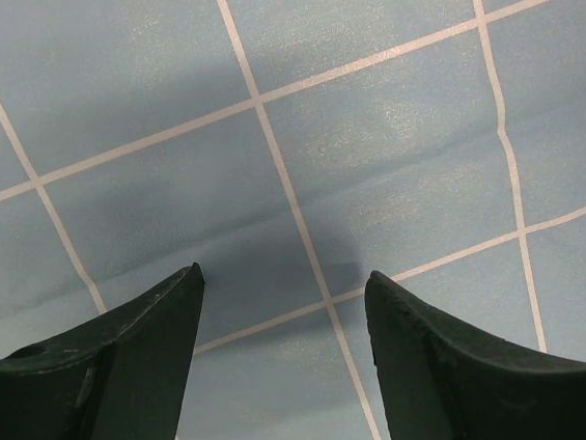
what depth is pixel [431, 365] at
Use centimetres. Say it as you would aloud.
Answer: eight centimetres
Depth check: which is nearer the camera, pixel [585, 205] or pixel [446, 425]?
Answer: pixel [446, 425]
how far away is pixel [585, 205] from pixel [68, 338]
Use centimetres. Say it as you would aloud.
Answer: eighteen centimetres
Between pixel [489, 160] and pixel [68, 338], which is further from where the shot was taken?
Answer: pixel [489, 160]
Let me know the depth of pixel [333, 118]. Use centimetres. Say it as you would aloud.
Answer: fourteen centimetres
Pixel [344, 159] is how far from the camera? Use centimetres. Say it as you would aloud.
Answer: fifteen centimetres
